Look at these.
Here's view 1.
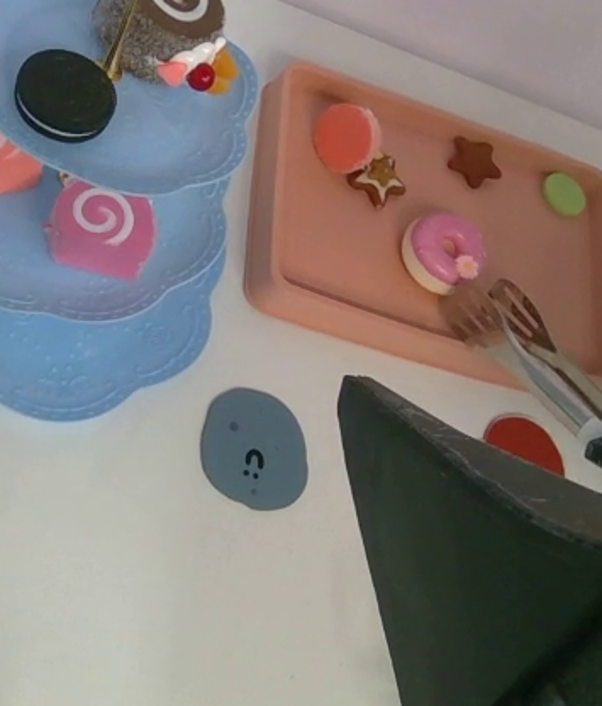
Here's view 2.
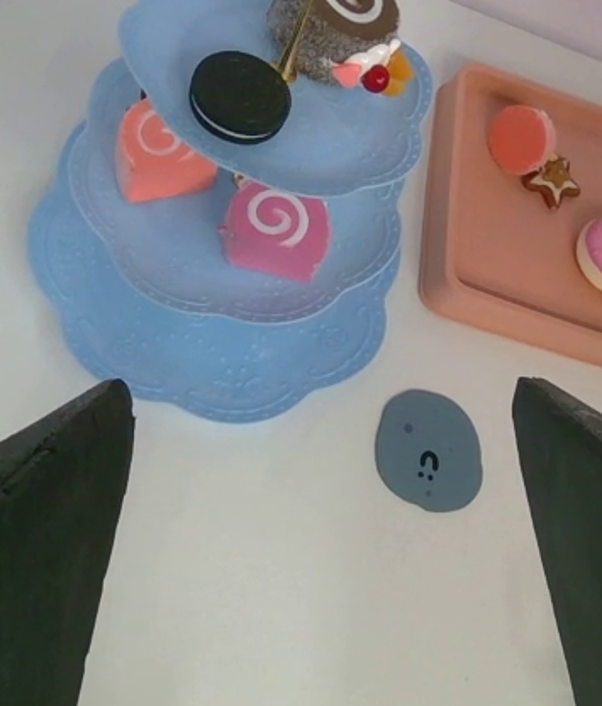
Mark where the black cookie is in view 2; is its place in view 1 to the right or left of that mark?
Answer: left
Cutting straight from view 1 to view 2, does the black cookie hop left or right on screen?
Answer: right
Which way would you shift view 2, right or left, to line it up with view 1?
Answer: left
